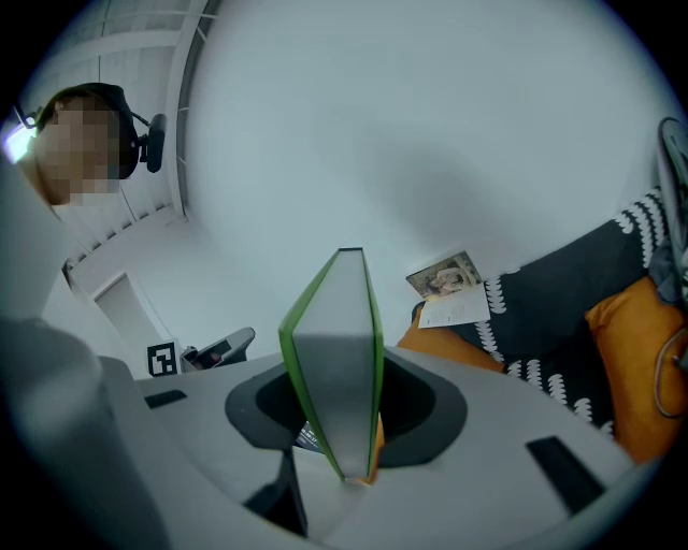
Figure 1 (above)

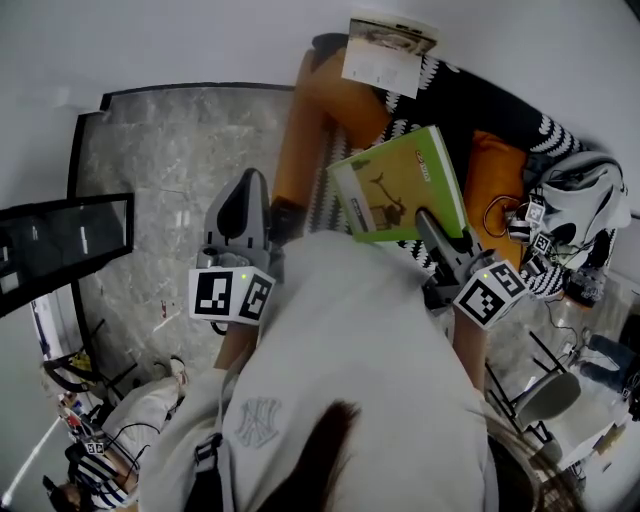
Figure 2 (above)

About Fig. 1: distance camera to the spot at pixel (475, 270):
16 inches
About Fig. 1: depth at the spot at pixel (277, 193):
26 inches
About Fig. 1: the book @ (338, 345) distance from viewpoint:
3 inches
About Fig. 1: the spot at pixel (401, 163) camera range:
15 inches
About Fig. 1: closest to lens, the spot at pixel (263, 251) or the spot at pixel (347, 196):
The spot at pixel (347, 196)
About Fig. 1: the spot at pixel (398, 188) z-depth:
16 inches
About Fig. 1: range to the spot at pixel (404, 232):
19 inches
